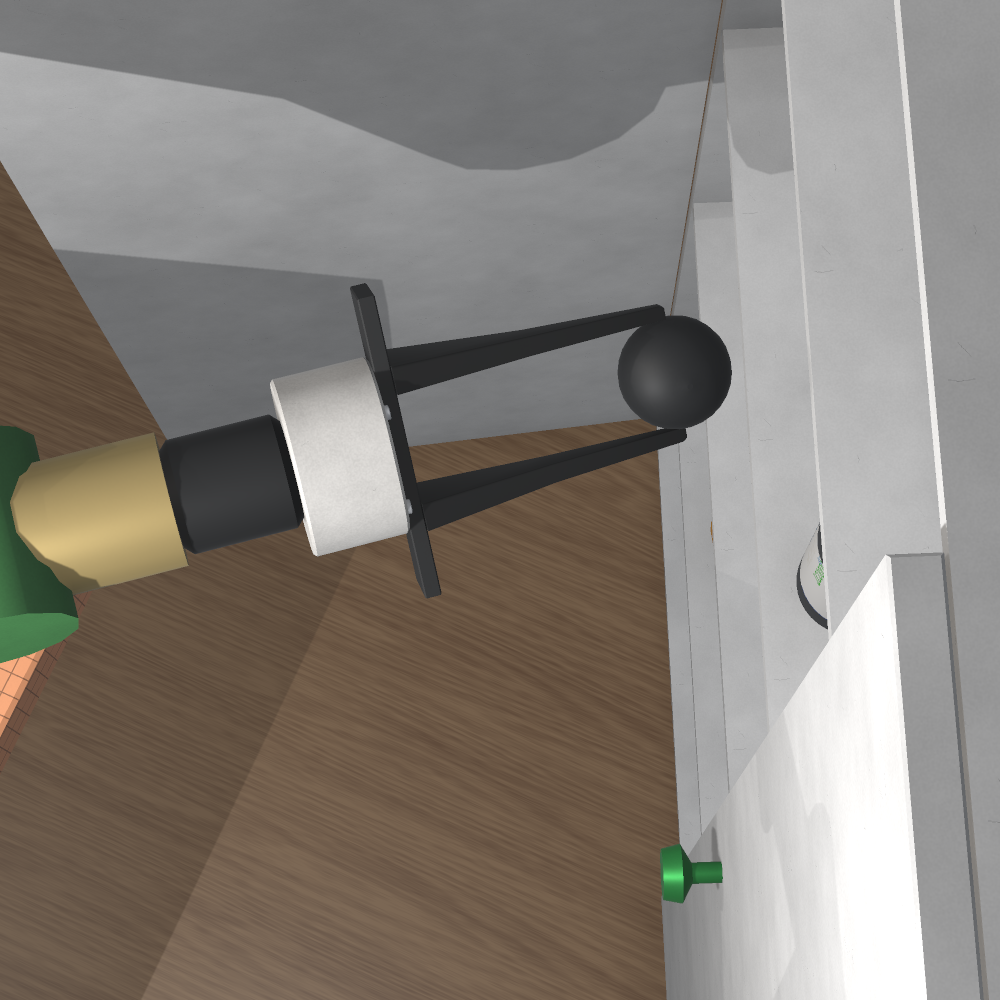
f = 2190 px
In this image, the depth of the ball located at (674, 372) is roughly 29.4 in.
The camera is separated from point (989, 672) by 20.3 in.
The z-distance from the camera to point (665, 736) is 62.1 in.
The range from the camera to point (146, 556) is 28.6 in.
Comparing how far point (355, 492) and point (336, 945) are from the camera, the nearer is point (355, 492).
